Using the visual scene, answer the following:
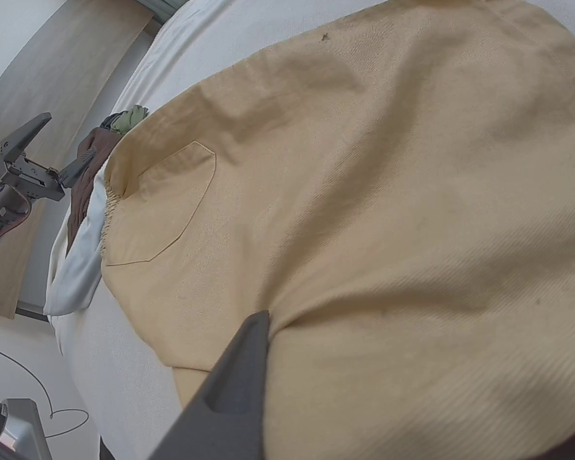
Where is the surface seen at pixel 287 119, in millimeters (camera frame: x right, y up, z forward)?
(0, 76, 164)

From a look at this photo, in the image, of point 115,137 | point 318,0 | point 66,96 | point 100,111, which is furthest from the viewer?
point 100,111

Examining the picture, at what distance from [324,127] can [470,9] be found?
12.0cm

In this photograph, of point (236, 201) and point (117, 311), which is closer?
point (236, 201)

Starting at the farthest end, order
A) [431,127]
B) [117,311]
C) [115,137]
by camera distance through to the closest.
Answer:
1. [115,137]
2. [117,311]
3. [431,127]

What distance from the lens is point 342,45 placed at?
0.458 ft

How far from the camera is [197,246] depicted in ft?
0.543

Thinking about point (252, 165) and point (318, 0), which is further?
point (318, 0)

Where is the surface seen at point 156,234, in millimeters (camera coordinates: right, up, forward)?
(-110, -7, 198)

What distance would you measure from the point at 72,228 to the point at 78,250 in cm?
11.8

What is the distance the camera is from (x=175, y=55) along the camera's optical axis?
0.487m

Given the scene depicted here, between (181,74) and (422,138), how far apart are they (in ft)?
1.648

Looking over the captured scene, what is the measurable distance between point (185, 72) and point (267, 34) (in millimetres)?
237

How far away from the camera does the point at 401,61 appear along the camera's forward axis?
0.349 feet

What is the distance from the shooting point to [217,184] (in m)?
0.183

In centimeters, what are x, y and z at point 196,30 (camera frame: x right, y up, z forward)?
(-21.7, 46.8, 46.2)

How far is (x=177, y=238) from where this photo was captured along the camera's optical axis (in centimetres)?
18.2

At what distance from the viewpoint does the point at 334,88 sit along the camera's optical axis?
144 mm

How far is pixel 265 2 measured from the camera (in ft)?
1.015

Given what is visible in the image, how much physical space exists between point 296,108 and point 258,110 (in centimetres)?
3.1

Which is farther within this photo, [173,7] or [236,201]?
[173,7]

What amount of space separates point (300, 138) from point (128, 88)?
0.987 meters

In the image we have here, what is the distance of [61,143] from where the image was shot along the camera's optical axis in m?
0.685
